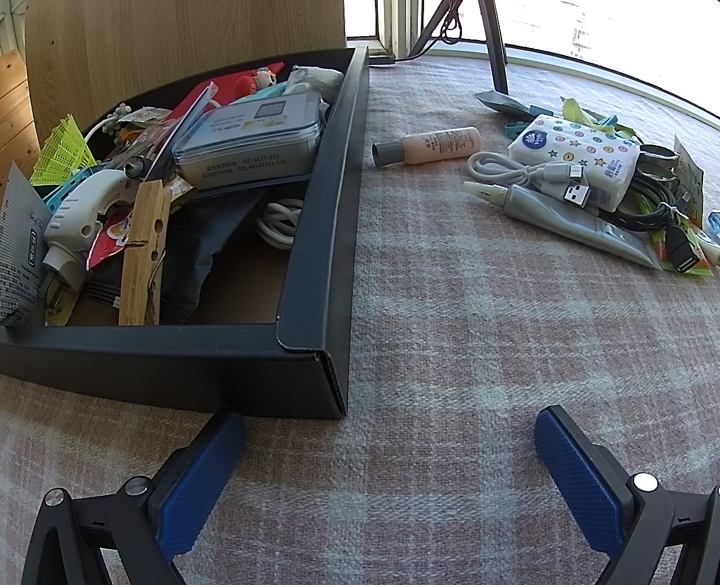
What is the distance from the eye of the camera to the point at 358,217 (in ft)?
0.582

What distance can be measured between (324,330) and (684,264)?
0.194 metres

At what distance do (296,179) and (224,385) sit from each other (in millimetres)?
93

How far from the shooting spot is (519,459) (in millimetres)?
96

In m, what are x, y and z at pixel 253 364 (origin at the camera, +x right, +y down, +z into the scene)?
(-0.026, 0.017, 0.080)

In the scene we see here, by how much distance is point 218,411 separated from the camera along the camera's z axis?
0.102m

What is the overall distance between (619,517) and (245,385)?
0.328 ft

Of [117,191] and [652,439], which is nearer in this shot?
[652,439]

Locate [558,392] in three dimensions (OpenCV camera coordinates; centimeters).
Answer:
(7.2, 3.7, 10.9)

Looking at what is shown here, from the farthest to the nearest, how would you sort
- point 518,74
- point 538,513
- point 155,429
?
point 518,74 > point 155,429 > point 538,513

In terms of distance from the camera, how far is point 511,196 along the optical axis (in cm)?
16.5

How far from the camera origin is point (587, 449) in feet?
0.230

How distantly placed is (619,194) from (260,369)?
192mm

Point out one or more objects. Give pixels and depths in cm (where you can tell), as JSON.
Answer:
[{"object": "black tray", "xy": [317, 242], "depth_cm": 9.8}, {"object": "tissue pack", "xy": [582, 152], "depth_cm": 15.7}, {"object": "tripod", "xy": [486, 16], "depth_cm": 27.5}, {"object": "white cable", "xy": [531, 174]}, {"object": "pink bottle", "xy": [432, 146], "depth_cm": 19.9}, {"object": "grey tube", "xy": [565, 217], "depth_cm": 15.7}]

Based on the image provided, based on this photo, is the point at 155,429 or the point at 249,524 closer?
the point at 249,524

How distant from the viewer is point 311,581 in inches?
3.03

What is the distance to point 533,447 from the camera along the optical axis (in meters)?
0.098

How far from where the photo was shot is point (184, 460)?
3.01 inches
